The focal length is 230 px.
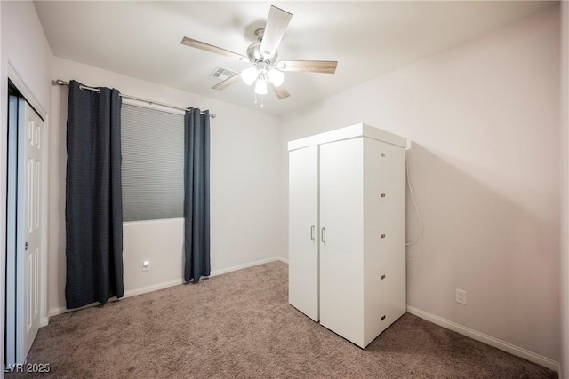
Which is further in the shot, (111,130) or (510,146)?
(111,130)

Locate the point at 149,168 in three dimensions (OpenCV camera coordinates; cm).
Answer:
(-172, -27, 298)

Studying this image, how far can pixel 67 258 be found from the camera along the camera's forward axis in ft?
7.82

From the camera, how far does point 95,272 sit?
8.36 feet

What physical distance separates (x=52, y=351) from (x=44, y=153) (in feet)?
5.69

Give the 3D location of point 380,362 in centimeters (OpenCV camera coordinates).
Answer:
(73, 132, 177)

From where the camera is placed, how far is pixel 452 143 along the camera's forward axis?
2203 mm

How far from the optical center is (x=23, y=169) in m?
1.75

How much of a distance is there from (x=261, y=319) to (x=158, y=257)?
1.63 m

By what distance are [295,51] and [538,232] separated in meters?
2.53

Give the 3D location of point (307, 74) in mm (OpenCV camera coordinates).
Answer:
(268, -1367, 2750)

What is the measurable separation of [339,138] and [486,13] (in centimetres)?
143

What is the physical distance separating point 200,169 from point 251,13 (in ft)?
6.74

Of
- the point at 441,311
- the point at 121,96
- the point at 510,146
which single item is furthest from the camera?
the point at 121,96

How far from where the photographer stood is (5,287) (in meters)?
1.62

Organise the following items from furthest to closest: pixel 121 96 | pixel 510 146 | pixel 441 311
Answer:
pixel 121 96, pixel 441 311, pixel 510 146

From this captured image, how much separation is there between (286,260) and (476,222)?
280 centimetres

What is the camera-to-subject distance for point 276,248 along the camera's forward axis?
14.0 feet

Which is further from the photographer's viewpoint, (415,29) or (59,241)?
(59,241)

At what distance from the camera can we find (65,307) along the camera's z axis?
243 centimetres

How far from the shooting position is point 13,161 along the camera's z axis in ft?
5.56

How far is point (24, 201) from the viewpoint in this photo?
1764 millimetres

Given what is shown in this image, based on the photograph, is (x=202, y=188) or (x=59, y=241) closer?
(x=59, y=241)
